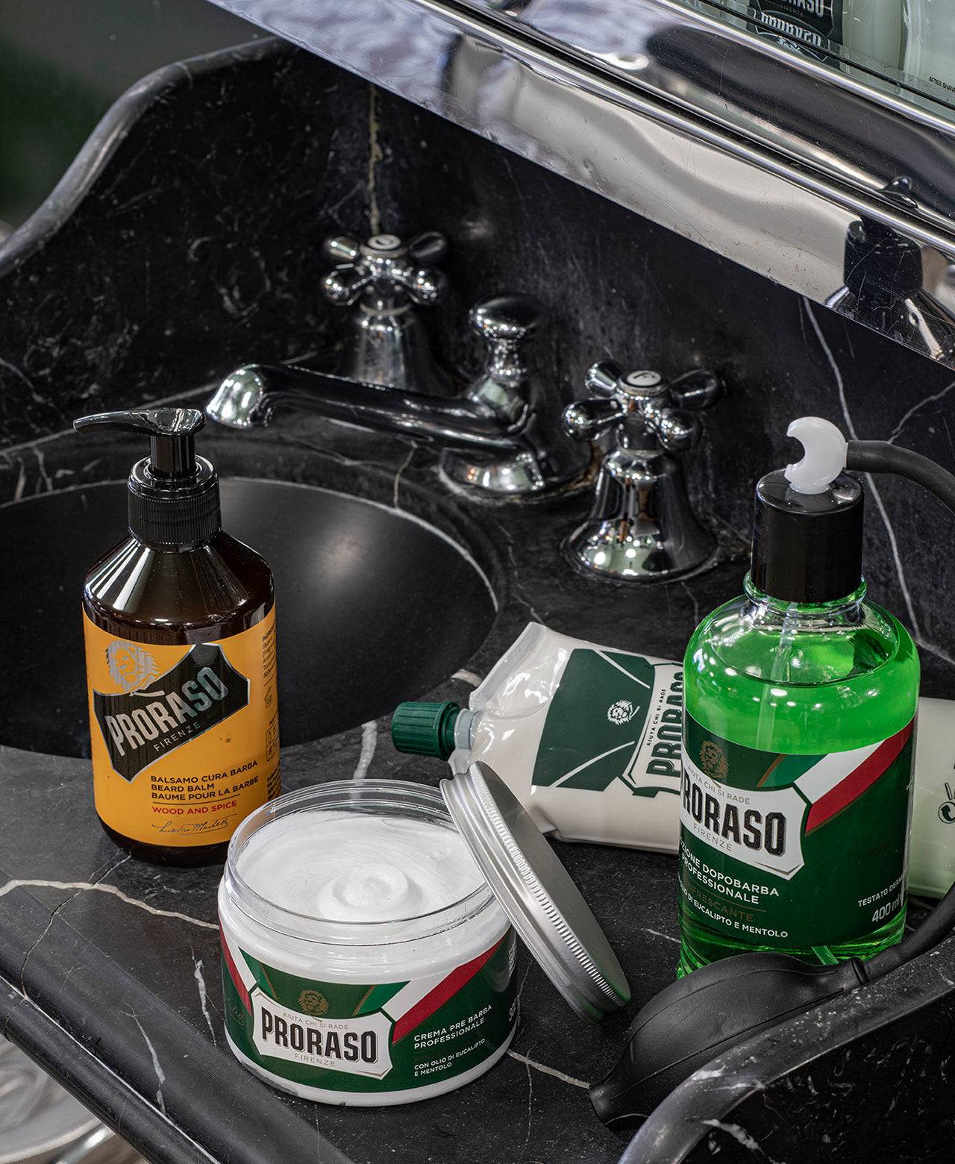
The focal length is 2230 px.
Question: From where the camera stands, is the white squeeze tube at (576, 739) or the metal jar lid at (536, 891) closer? Format: JSON
Answer: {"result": "metal jar lid"}

Question: Calculate the distance from the metal jar lid at (536, 891) to the pump nozzle at (166, 476). In inches, please. Format: JSON
Answer: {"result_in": 8.2}

Question: Can you tell how far the green aftershave bottle at (799, 743) is from the camera in inches? Format: JSON
Answer: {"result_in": 28.0}

